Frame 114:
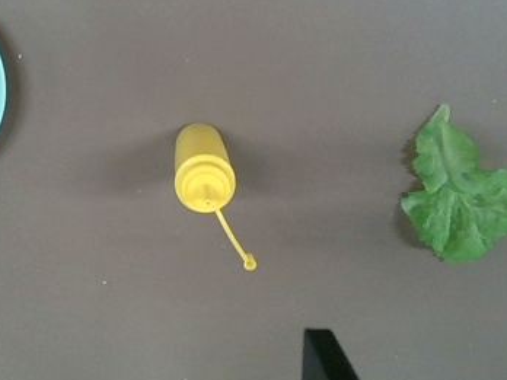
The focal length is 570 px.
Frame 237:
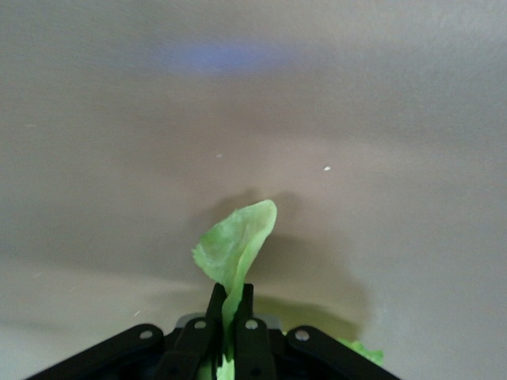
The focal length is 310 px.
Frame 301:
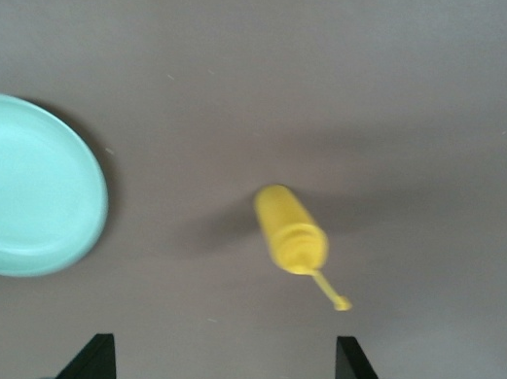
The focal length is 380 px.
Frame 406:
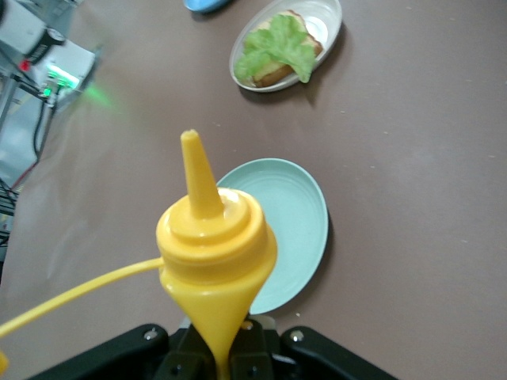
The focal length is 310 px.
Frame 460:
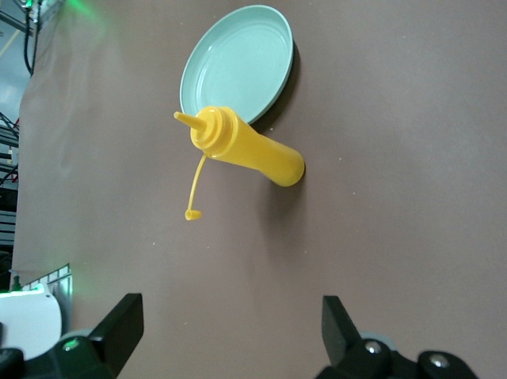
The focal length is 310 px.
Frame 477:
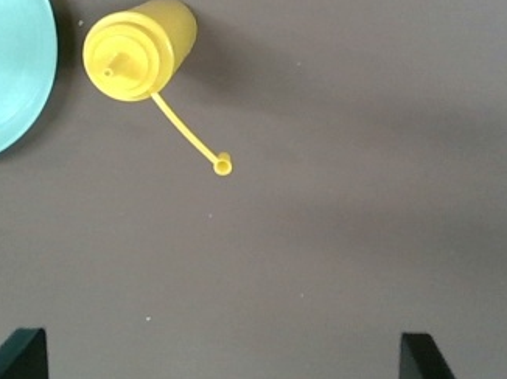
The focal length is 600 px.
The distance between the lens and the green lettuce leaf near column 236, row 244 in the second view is 15cm.
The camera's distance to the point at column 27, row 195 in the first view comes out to 57cm.
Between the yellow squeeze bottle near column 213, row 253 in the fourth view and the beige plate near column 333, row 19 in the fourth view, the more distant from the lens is the beige plate.
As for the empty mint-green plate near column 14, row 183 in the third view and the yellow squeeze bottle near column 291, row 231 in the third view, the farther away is the empty mint-green plate.
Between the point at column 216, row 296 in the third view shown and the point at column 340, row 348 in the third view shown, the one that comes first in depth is the point at column 340, row 348 in the third view shown.
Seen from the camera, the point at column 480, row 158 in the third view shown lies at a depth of 48cm.
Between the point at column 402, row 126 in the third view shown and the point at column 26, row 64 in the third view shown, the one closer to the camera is the point at column 26, row 64 in the third view shown.
